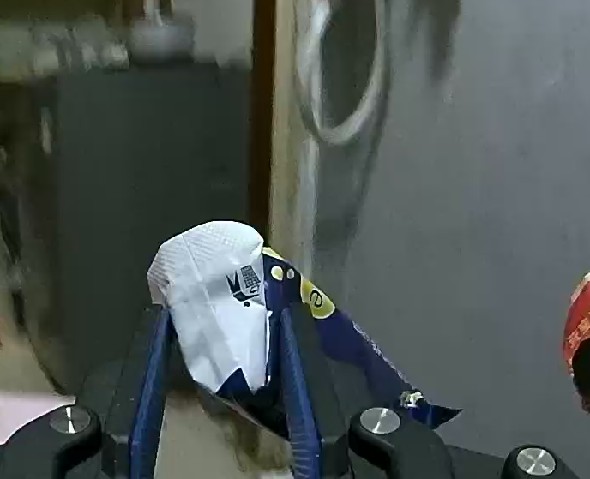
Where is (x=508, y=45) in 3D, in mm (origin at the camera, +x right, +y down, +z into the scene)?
(313, -264, 672)

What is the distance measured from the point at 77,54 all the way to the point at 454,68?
5.160 ft

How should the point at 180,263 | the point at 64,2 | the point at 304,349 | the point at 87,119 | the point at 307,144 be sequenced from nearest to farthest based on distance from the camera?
the point at 304,349
the point at 180,263
the point at 307,144
the point at 87,119
the point at 64,2

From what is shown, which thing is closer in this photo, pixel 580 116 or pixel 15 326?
pixel 580 116

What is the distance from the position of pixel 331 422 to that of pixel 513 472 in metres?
0.031

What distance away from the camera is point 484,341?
764 mm

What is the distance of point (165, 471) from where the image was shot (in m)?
1.039

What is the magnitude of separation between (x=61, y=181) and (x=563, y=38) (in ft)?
3.142

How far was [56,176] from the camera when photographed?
3.326ft

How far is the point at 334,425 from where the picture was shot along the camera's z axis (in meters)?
0.081

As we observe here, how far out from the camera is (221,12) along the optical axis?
1.405m

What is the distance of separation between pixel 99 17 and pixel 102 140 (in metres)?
1.072

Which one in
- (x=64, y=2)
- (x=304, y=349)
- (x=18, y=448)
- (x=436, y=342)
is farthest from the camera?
(x=64, y=2)

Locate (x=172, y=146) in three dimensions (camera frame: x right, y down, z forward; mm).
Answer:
(-277, -210, 1164)

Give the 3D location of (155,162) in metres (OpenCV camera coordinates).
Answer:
(-0.311, -0.172, 1.143)

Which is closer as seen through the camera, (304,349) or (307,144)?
(304,349)

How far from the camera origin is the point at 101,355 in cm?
117.1

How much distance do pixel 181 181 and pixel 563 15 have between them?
88.5 cm

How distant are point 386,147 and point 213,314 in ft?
2.694

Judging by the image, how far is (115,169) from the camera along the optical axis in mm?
1086

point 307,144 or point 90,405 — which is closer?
point 90,405

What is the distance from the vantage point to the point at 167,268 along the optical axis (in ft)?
0.423

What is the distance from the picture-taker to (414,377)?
88.8cm
